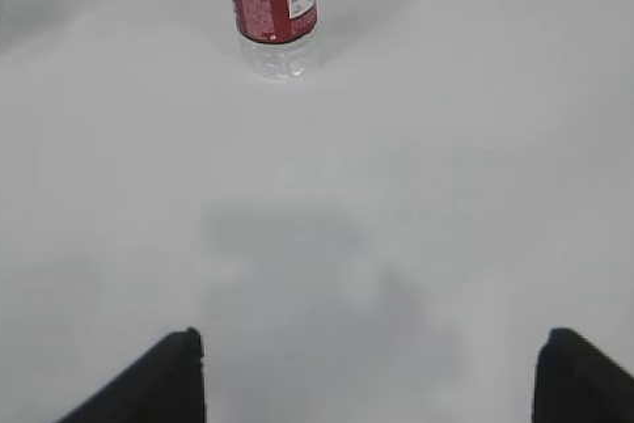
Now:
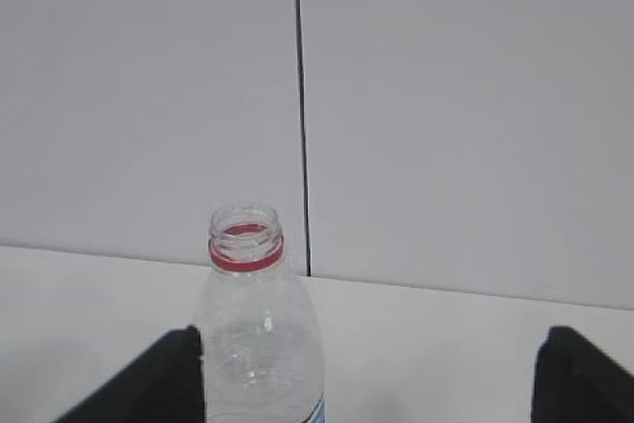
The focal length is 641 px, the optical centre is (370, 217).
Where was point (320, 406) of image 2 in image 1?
out of view
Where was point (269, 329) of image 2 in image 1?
out of view
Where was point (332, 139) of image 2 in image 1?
out of view
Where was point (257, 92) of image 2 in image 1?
out of view
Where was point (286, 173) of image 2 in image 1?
out of view
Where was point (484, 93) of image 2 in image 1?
out of view
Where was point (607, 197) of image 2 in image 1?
out of view
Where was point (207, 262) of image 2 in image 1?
out of view
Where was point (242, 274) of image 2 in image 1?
out of view
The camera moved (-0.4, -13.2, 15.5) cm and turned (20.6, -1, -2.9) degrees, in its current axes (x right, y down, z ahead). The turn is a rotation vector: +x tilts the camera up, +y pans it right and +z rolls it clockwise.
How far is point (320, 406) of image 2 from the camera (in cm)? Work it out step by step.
In image 1: out of view, so can't triangulate
Depth ~ 31.7 cm
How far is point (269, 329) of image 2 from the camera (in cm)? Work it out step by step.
In image 1: out of view, so can't triangulate
Depth ~ 28.0 cm
